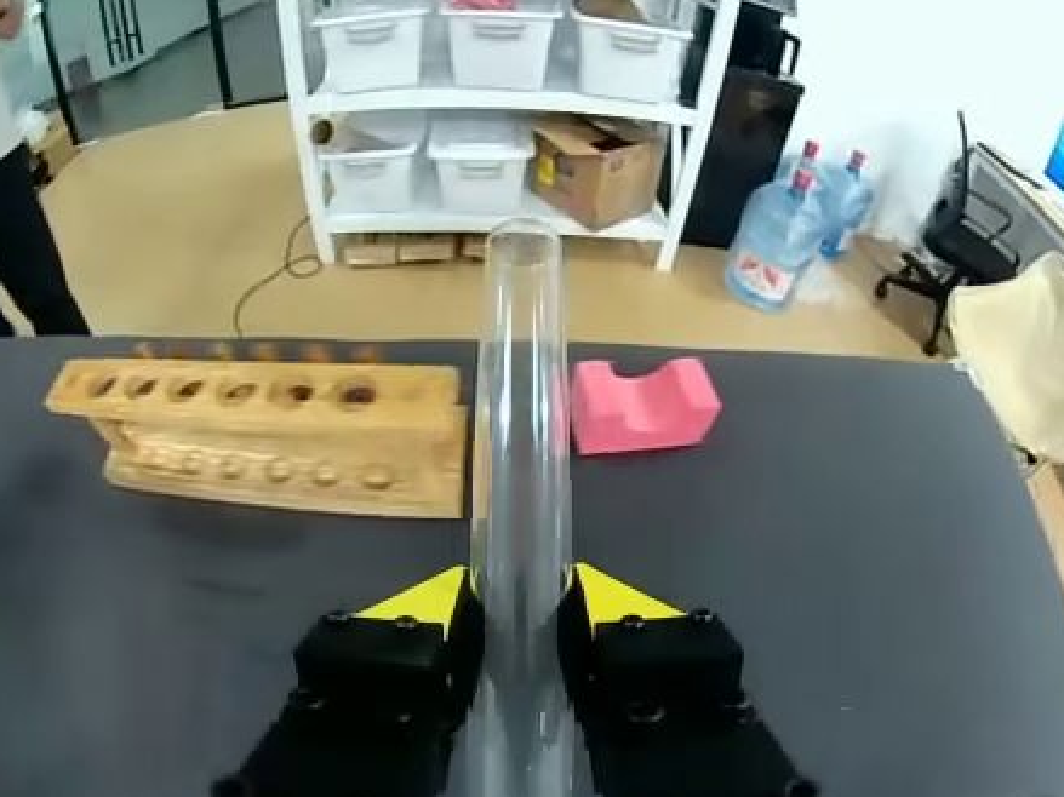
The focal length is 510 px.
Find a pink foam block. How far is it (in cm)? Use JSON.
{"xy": [670, 408], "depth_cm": 29.6}
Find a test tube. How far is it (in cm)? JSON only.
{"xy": [517, 727], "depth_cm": 9.1}
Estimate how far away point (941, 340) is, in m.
1.61
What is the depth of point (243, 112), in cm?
252.0
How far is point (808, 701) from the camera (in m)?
0.21
